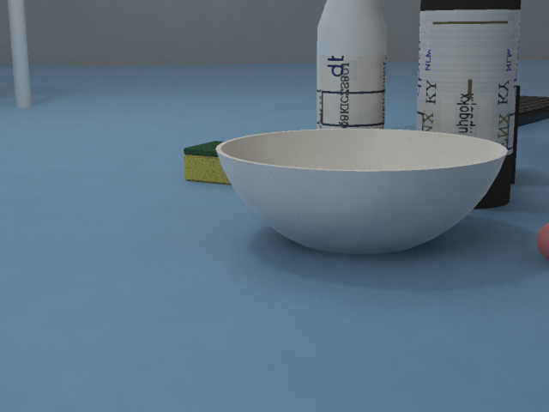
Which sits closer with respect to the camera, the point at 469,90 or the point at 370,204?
the point at 370,204

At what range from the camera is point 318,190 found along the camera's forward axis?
44.3 centimetres

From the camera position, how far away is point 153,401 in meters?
0.30

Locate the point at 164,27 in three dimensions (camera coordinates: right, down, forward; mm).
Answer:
(-442, -717, 3187)

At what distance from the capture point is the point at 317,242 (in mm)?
484

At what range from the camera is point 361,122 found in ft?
2.22

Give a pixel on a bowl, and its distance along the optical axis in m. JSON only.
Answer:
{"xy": [360, 196], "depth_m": 0.440}

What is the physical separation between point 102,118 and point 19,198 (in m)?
0.63

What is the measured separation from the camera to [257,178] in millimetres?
463

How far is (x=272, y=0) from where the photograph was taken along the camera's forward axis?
3.20 meters

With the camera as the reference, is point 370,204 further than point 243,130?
No

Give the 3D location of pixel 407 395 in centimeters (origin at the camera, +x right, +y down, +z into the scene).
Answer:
(5.1, 7.3, 30.5)

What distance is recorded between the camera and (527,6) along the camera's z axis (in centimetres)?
327.8

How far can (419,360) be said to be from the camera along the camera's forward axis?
1.106 ft

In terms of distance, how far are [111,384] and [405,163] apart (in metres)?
0.34

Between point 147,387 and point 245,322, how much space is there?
3.12 inches

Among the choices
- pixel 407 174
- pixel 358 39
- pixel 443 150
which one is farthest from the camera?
pixel 358 39

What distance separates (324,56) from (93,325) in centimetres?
37.3
